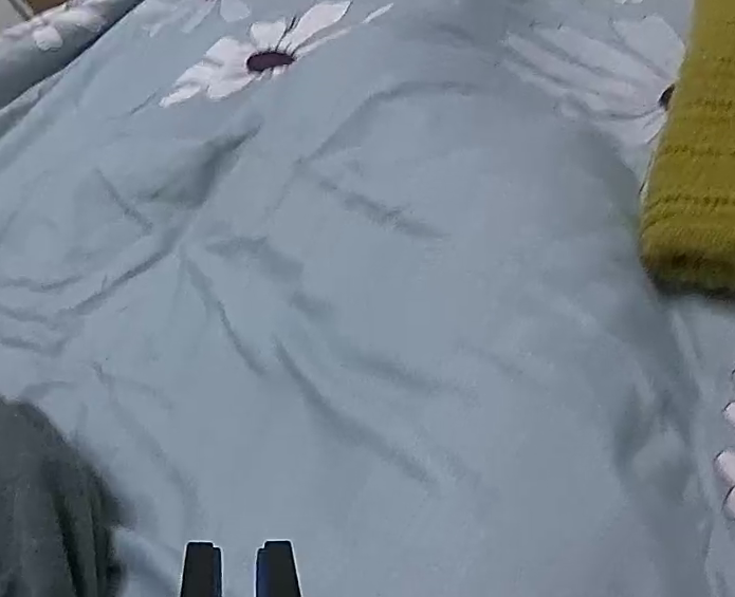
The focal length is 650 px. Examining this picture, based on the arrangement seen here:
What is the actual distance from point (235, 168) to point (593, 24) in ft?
0.872

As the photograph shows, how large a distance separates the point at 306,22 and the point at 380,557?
0.483m

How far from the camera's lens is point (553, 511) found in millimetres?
190

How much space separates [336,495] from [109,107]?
1.772ft

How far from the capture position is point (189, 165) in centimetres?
39.2

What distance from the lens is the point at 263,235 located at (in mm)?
339

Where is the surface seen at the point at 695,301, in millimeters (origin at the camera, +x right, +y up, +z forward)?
(142, 3, 255)

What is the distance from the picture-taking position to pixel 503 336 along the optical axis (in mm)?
234

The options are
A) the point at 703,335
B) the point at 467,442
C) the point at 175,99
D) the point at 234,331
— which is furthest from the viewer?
the point at 175,99

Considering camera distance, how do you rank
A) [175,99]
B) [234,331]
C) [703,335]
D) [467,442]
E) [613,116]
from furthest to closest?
[175,99] > [613,116] > [234,331] > [703,335] > [467,442]

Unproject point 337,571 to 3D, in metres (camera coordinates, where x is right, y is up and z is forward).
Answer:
(-0.008, -0.088, 0.198)

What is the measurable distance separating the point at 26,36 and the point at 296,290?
67.7cm

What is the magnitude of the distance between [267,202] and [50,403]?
6.35 inches

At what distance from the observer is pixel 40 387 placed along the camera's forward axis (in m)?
0.325

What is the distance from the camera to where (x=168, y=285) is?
0.357 meters

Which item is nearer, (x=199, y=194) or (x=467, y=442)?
(x=467, y=442)

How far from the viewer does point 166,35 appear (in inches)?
26.63

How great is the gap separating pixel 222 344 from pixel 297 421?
7.1 cm

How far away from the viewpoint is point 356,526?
20.6 centimetres

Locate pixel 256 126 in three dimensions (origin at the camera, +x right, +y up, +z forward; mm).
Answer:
(-66, 110, 397)

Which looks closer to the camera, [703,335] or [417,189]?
[703,335]

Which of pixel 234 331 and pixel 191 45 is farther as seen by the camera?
pixel 191 45

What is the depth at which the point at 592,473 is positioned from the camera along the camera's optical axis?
0.194 metres
